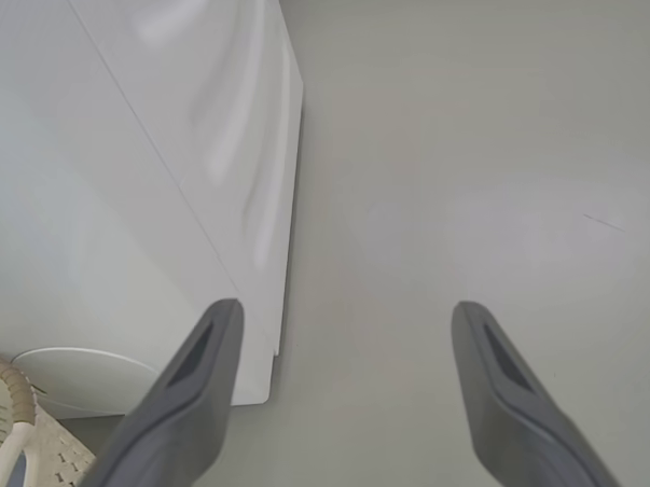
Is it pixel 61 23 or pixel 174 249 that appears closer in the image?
pixel 61 23

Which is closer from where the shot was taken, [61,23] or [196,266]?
[61,23]

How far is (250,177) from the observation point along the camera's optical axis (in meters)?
0.429

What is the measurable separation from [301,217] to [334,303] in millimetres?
121

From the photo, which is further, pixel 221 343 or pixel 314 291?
pixel 314 291

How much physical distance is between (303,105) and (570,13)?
36.9 centimetres

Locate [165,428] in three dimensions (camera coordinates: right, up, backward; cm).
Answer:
(-2.2, -2.5, -7.2)

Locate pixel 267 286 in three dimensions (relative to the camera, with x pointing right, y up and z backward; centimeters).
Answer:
(-4.8, -3.5, -43.5)

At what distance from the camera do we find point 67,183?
0.729 ft

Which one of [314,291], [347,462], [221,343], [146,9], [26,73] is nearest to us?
[221,343]

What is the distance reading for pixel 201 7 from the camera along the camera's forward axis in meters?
0.365

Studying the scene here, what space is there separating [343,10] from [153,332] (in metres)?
0.684

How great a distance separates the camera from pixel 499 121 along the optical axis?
0.592 metres

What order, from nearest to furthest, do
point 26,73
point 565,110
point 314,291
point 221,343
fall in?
point 221,343 < point 26,73 < point 314,291 < point 565,110

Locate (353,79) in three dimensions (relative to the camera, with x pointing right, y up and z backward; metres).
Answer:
(0.035, 0.216, -0.710)

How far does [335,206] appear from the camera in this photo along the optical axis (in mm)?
559

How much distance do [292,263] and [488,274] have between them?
185mm

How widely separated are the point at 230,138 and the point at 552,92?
0.401 metres

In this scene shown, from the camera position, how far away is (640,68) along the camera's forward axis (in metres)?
0.600

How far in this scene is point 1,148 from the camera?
20.9 cm

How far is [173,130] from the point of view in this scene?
0.965 ft

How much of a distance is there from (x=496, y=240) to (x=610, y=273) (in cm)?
9.8

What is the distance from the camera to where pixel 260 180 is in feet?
1.496
